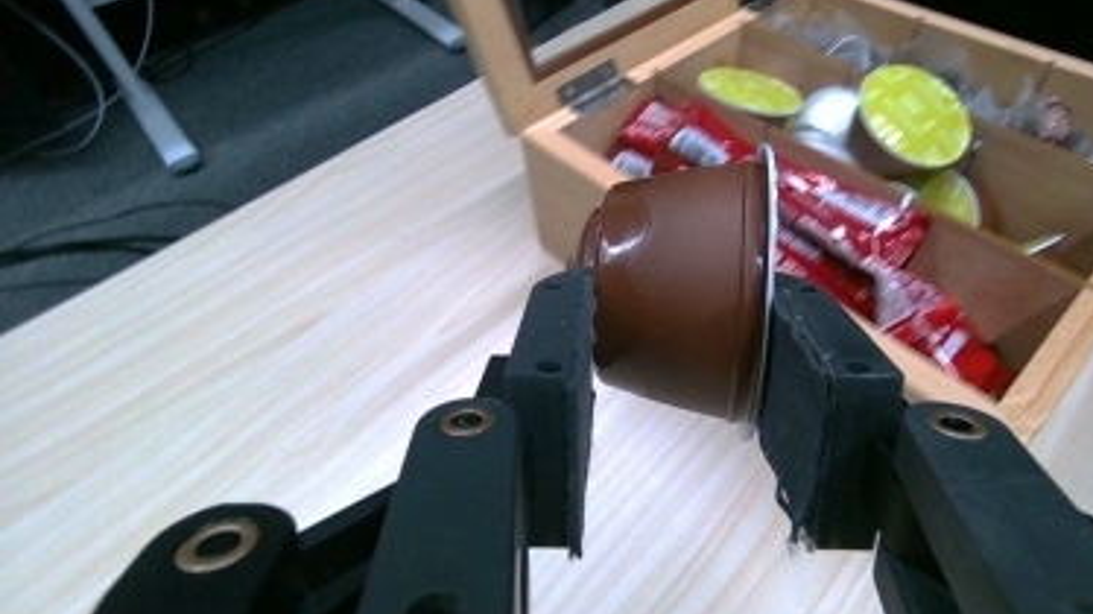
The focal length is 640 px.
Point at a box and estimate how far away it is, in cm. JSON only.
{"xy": [755, 16], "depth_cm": 35.8}
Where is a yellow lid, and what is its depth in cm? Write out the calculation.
Pixel: (913, 112)
Opposite edges: (871, 72), (958, 159)
Apparent size = √((958 − 871)² + (159 − 72)²) = 123 px
Physical size ≈ 5.4 cm
Depth = focal length × physical size ÷ apparent size = 640 × 5.4 ÷ 123 = 28.1 cm
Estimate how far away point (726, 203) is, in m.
0.108
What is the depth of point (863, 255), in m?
0.220
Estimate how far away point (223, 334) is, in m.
0.318
